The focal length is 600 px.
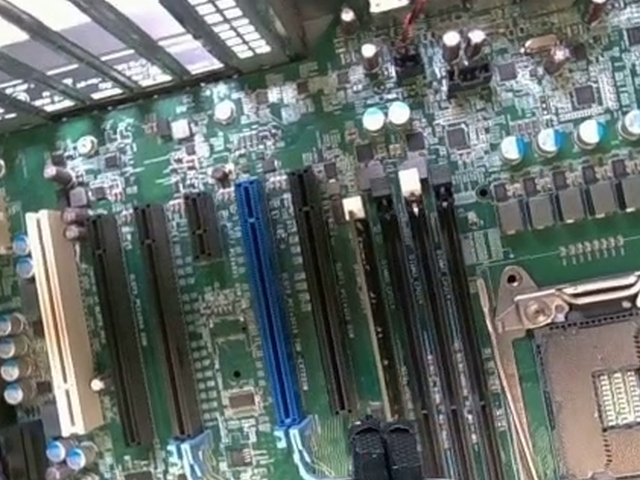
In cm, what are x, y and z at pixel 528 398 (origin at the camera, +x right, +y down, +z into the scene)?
(7.3, 5.6, 20.4)

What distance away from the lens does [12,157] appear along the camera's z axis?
0.248 m

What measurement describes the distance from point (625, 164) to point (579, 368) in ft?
0.236

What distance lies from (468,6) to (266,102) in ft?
0.266

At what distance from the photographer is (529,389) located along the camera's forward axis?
0.670 ft

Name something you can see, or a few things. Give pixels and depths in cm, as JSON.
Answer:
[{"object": "empty processor socket", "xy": [619, 389], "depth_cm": 19.9}]

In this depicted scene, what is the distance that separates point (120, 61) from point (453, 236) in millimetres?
129

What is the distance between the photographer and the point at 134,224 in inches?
9.33

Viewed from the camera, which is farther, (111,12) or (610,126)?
(610,126)

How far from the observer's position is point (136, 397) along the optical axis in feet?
0.741

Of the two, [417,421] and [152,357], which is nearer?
[417,421]

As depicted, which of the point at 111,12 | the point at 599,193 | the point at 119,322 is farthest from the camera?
the point at 119,322

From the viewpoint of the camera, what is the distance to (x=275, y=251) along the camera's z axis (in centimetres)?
22.5

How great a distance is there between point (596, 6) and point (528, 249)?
8.4 centimetres

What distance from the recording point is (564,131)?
0.209m

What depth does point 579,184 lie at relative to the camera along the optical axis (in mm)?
206

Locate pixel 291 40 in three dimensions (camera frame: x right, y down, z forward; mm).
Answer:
(-10, -70, 215)

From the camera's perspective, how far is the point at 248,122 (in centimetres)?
23.1
